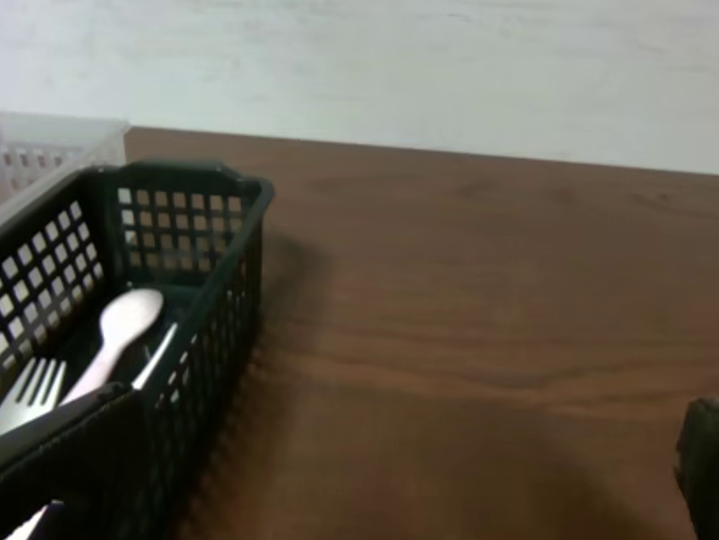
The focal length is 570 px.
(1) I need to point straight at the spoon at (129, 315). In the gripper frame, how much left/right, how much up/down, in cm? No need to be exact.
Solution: left: 17, then down: 12
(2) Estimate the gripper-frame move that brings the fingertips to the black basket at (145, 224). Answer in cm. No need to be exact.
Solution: left: 17, then down: 8, then forward: 27
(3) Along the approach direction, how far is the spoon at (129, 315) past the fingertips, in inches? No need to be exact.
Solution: 9
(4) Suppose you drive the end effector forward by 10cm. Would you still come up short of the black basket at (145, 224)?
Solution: yes
